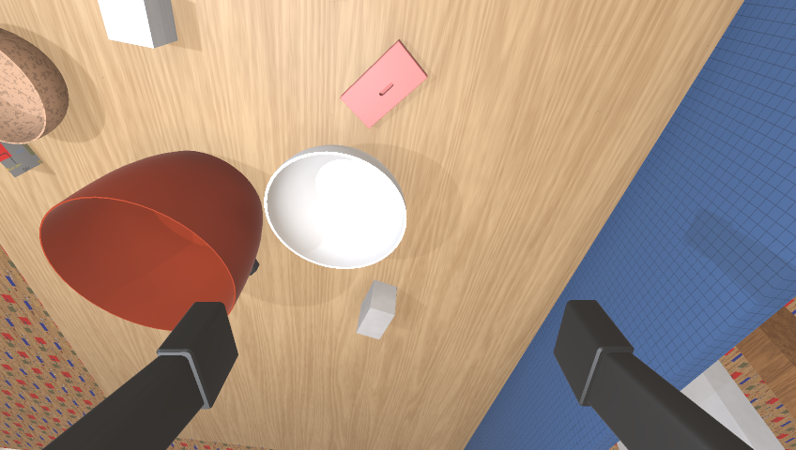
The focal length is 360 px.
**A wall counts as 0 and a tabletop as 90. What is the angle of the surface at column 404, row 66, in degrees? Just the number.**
90

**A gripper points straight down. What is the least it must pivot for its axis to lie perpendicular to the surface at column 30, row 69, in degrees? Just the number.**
88

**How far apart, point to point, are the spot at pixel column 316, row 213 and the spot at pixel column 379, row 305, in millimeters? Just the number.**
156

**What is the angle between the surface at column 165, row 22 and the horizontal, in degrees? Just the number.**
90

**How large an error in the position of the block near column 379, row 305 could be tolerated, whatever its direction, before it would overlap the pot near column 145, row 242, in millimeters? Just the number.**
160

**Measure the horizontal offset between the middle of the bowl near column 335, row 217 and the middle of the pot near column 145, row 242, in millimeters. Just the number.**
185

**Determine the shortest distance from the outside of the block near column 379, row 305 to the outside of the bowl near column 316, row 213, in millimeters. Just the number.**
90

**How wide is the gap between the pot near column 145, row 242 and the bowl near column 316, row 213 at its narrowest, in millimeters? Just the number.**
23

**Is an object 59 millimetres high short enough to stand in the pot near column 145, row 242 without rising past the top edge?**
yes

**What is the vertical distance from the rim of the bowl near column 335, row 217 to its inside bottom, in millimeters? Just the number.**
61

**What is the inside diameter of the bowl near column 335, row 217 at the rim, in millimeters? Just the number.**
143

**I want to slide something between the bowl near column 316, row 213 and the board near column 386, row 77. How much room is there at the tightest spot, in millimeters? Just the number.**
26

